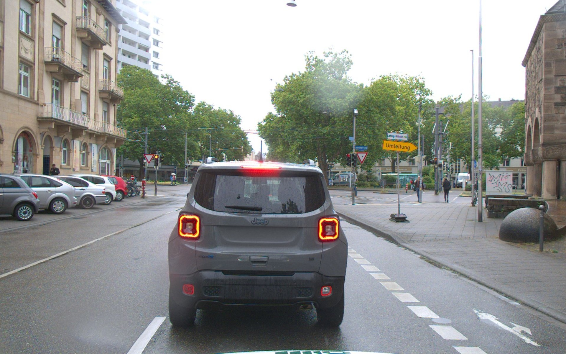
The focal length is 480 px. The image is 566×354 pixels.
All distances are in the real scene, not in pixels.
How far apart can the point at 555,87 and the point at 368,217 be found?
7.76 m

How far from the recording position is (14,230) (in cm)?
1419

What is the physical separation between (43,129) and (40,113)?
0.97m

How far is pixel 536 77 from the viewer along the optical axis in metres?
18.4

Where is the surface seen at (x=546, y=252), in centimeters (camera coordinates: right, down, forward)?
(532, 153, 979)

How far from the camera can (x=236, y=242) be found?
433 centimetres

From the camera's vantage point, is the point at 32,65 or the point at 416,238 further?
the point at 32,65

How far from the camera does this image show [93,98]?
39.6m

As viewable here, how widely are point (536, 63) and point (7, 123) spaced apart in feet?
86.3

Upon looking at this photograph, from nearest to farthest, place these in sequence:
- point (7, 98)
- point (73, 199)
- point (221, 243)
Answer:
point (221, 243) → point (73, 199) → point (7, 98)

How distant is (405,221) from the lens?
1628 centimetres

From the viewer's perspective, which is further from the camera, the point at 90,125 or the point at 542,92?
the point at 90,125

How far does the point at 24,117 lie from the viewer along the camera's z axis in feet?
91.8

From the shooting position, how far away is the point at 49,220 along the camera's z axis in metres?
17.2

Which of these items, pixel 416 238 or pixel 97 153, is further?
pixel 97 153

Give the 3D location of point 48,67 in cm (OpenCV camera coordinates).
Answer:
(-1552, -658, 3087)

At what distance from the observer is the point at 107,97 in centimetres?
4104

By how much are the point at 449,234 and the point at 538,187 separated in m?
9.26

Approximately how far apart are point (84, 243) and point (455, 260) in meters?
8.29

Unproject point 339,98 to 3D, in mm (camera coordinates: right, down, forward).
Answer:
(7470, -10370, 68806)

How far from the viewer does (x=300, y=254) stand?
4342mm

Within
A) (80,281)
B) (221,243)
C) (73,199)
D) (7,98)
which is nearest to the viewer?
(221,243)

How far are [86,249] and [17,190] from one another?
307 inches
